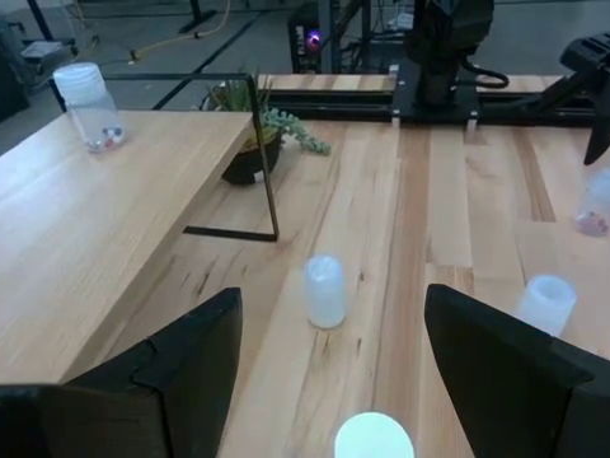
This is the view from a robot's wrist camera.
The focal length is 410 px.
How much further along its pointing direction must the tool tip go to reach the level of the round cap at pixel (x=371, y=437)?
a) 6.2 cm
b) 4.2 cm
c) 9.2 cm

a

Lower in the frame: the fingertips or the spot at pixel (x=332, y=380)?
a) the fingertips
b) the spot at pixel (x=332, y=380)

b

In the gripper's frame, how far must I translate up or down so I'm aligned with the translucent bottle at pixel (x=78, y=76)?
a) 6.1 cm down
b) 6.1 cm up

b

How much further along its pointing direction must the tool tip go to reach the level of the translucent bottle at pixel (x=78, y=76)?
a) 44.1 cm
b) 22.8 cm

b

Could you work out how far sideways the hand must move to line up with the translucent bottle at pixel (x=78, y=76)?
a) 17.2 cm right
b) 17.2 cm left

b

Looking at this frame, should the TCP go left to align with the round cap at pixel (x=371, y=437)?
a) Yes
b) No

b

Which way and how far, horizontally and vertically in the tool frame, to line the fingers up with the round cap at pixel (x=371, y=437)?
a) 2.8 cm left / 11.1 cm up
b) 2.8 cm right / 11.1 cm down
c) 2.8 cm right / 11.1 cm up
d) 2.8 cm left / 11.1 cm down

b

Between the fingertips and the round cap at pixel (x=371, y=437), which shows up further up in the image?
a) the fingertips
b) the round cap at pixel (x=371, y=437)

a

